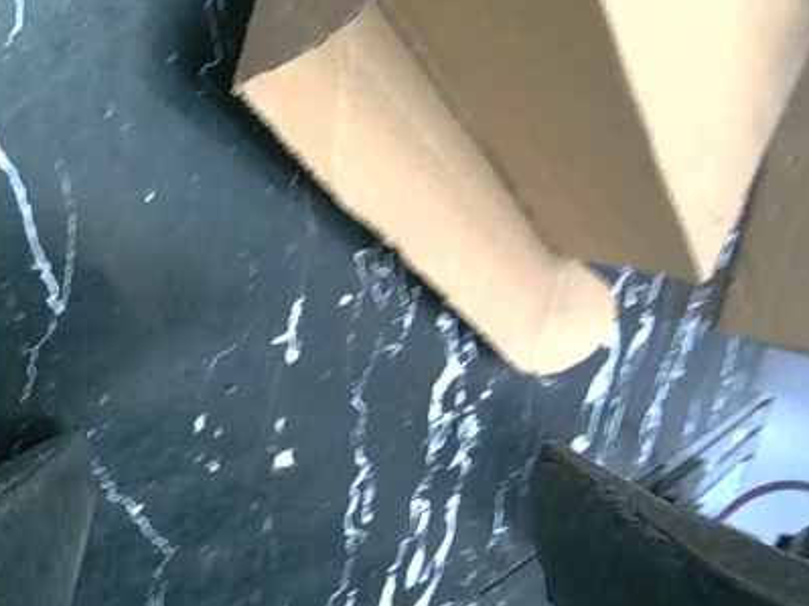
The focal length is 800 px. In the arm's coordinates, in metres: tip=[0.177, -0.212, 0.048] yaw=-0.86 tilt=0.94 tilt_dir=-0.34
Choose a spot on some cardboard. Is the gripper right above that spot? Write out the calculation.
Cardboard: at (797, 294)
Going straight down, the gripper lands at: (187, 400)
Error right in the picture ≈ 0.424 m
Error up in the picture ≈ -0.090 m, ignoring height (the point only appears above the landing spot because of the viewpoint)
Picture right, in the arm's axes = (cos(yaw), sin(yaw)) = (cos(-0.86), sin(-0.86)) = (0.652, -0.758)
Picture up, in the arm's axes = (-sin(yaw), cos(yaw)) = (0.758, 0.652)
Move = error right × picture right + error up × picture up = 0.424 × (0.652, -0.758) + (-0.090) × (0.758, 0.652) = (0.208, -0.380) m
Target = tip + move = (0.177, -0.212) + (0.208, -0.380) = (0.385, -0.592) m
Distance to move = √(0.208² + (-0.380)²) = 0.433 m
Lined up (within 0.02 m)? 0.433 ≥ 0.02, so no
